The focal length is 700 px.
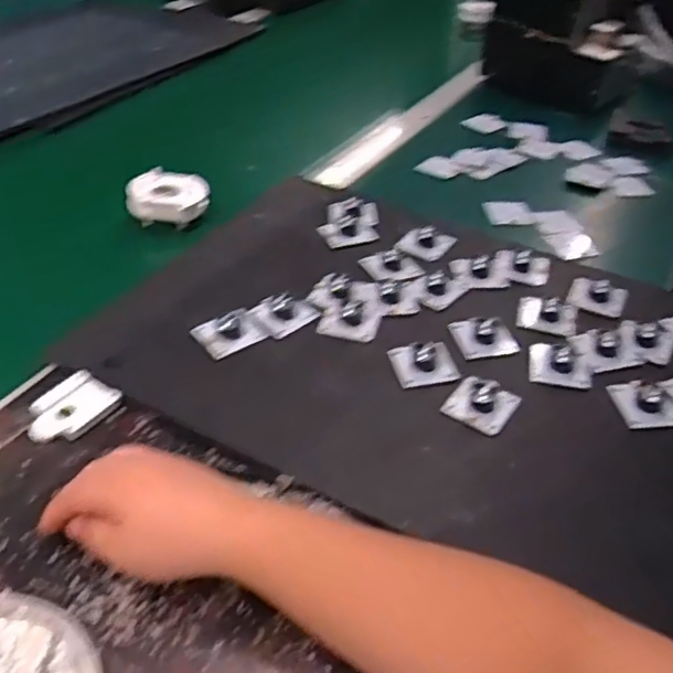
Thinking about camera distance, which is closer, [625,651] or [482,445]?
[625,651]

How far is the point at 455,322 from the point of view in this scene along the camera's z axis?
1.903ft

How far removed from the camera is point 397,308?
605mm

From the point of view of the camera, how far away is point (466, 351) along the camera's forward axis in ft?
1.868

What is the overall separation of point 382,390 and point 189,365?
0.148 m

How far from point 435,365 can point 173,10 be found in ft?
3.324

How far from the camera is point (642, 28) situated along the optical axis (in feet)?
3.782

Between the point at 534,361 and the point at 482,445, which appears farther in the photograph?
the point at 534,361

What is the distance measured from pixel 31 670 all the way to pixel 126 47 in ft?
3.200

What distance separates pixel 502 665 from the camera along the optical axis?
0.331 meters

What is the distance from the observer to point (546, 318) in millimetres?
584

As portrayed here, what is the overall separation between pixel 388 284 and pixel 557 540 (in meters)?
0.246

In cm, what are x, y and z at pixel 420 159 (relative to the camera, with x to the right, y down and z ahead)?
(9.9, -20.8, 82.5)

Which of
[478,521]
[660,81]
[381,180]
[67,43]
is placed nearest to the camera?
[478,521]

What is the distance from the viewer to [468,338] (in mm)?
568

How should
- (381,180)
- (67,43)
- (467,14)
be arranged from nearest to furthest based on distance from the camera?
(381,180)
(67,43)
(467,14)

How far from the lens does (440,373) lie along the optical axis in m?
0.539

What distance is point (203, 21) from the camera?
3.958 feet

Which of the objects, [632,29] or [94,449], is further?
[632,29]

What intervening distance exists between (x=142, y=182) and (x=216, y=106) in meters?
0.330

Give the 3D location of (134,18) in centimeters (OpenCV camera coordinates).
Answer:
(-35.4, -55.6, 123.3)

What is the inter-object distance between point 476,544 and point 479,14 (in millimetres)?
1070

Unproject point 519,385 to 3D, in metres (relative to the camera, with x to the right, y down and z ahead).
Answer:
(0.141, 0.038, 0.539)
